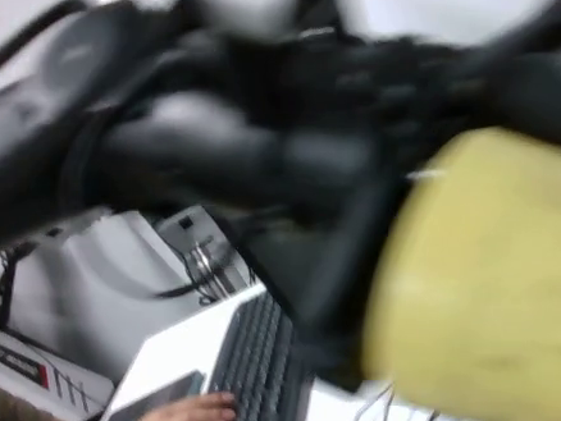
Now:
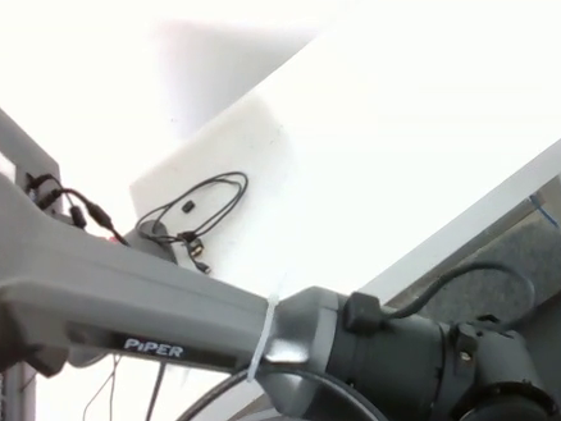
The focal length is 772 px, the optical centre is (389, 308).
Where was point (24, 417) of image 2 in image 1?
[299, 407]
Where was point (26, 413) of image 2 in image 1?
[301, 403]
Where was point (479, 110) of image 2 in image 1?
out of view
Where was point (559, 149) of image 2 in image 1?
out of view
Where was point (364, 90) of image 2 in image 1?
out of view
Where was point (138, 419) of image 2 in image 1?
out of view
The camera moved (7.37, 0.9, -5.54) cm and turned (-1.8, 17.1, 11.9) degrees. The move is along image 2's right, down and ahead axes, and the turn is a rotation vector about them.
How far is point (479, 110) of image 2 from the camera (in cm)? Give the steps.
In image 1: out of view, so can't triangulate
Depth by eye ≈ 86.0 cm
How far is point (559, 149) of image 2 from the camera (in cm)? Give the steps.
In image 1: out of view, so can't triangulate
Depth by eye ≈ 76.4 cm
